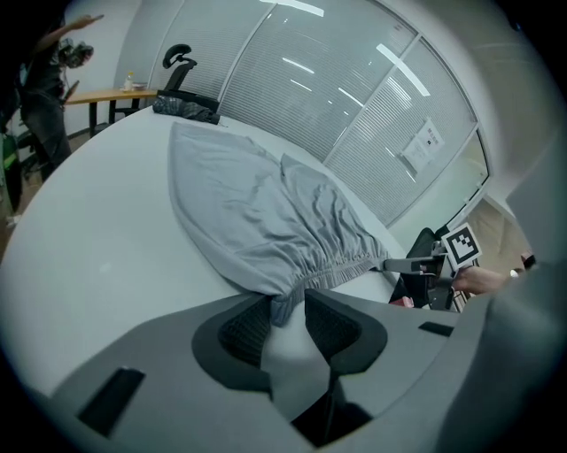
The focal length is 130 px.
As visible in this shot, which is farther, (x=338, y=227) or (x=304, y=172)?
(x=304, y=172)

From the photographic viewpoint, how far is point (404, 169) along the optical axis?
0.971 m

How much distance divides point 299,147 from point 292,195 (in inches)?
33.05

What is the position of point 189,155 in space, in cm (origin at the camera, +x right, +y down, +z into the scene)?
(-17.0, -12.6, 19.4)

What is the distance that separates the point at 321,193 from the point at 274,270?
0.284m

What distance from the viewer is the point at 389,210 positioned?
1.267 m

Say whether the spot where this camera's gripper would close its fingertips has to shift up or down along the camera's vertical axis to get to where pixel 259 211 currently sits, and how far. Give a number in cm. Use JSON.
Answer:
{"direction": "up", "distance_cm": 7.1}

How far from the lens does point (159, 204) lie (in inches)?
4.49

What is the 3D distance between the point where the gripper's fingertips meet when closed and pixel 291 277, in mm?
24

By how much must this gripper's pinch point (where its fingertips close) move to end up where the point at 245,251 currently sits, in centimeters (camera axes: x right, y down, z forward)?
(-4.8, -2.6, 2.7)

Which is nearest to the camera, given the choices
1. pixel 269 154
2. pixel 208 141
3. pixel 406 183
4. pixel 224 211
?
pixel 224 211

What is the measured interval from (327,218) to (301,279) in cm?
15.7

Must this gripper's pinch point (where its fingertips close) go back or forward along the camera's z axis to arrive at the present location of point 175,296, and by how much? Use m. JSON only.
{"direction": "back", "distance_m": 0.035}

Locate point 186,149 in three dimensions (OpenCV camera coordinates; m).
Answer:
(-0.188, -0.148, 0.204)

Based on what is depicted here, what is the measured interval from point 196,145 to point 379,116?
130.1 centimetres

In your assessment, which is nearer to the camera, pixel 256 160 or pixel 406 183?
pixel 256 160

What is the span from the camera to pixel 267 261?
0.138 m

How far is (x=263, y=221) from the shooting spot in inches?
6.45

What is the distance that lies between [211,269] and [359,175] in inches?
53.28

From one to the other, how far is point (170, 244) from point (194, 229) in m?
0.028

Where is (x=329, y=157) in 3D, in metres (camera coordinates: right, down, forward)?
(0.386, -0.589, 1.046)

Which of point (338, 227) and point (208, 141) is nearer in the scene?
point (338, 227)

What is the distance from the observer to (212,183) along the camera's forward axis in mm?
178

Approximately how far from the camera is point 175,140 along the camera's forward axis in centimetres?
20.8

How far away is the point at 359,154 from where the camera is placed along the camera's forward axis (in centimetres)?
99.4

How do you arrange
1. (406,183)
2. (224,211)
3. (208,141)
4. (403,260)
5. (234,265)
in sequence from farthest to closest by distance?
(406,183)
(208,141)
(403,260)
(224,211)
(234,265)

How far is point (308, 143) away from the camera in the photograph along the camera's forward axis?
1.013 m
